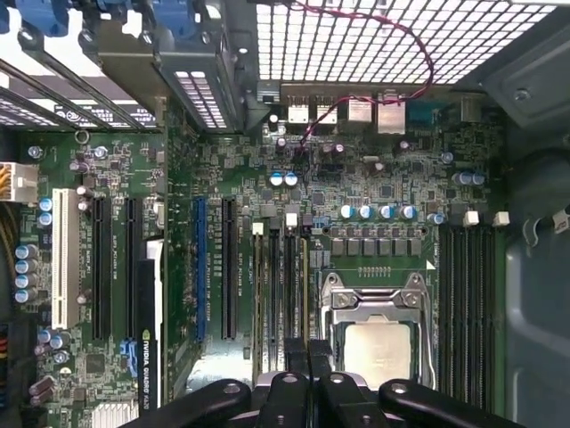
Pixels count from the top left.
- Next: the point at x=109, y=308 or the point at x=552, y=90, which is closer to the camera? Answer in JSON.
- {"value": "point at x=552, y=90"}
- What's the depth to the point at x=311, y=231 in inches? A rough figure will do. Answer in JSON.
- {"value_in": 9}
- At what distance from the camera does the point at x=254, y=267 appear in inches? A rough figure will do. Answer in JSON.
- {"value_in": 9}
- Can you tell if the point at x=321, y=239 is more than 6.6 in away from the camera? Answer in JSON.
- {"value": true}
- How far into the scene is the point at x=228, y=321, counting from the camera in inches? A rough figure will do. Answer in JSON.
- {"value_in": 9}
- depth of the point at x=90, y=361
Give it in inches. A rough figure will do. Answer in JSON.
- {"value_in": 9}
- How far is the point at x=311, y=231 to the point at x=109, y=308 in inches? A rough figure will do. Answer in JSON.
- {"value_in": 6}
